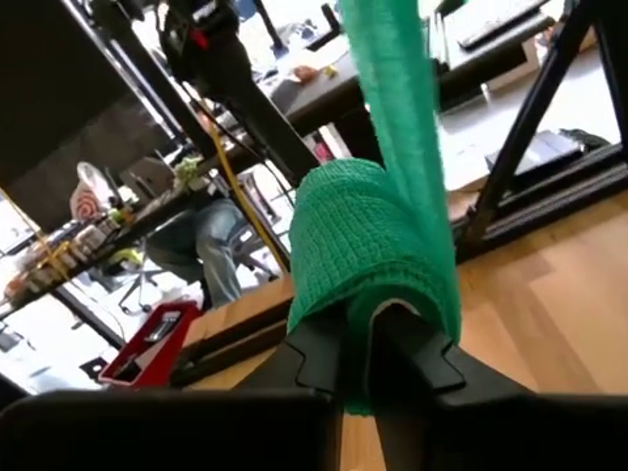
(1) Compare the surface at (489, 182) with the surface at (4, 79): which one is closer to the camera?
Solution: surface at (489, 182)
(2) Distance of the surface at (79, 247) from the lens in cm?
Solution: 210.4
(3) Along the viewing direction, how far away is the surface at (626, 266) in cm?
Solution: 42.4
(4) I need the depth offset of the surface at (236, 172) relative to the surface at (279, 127), please. (in cm)
Solution: 49.6
(5) What's the z-distance of the surface at (58, 30) from the camera in cm?
Solution: 294.1
(6) Give me the direct distance from the surface at (626, 266) to the surface at (58, 30). (in cm)
Solution: 359.7
(7) How far is the surface at (4, 79) from the surface at (489, 182) in cm?
Solution: 372.0
